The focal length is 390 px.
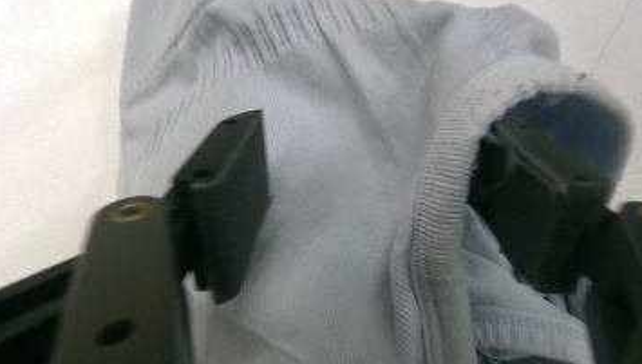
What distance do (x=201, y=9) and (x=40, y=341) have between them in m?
0.117

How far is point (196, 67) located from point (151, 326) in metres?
0.119

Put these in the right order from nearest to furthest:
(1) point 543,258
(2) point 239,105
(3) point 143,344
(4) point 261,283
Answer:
(3) point 143,344 < (1) point 543,258 < (4) point 261,283 < (2) point 239,105

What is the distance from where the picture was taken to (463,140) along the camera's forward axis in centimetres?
8.8

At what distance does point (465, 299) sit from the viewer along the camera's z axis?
9.2cm

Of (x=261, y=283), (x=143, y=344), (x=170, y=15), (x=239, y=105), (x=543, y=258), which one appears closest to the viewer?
(x=143, y=344)

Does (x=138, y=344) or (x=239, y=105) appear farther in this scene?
(x=239, y=105)

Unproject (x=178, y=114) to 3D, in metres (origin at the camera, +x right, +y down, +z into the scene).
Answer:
(-0.053, -0.025, 0.150)

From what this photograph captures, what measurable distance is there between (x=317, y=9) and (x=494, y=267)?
0.110 m

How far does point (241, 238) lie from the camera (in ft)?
0.305

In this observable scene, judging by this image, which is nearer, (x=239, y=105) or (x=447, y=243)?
(x=447, y=243)

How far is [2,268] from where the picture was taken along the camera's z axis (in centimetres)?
16.3

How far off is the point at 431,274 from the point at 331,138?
0.052 m

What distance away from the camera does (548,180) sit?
0.075 metres

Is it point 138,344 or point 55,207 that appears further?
point 55,207

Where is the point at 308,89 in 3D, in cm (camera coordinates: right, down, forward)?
(-0.4, -3.1, 13.2)

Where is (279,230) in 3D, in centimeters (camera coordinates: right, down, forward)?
(-1.1, 1.4, 11.1)

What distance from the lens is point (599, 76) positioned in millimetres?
246

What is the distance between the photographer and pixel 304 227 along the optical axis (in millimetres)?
110

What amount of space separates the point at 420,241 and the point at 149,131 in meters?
0.119

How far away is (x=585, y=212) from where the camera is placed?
0.239 feet

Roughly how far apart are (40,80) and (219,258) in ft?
0.558

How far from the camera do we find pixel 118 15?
0.704ft
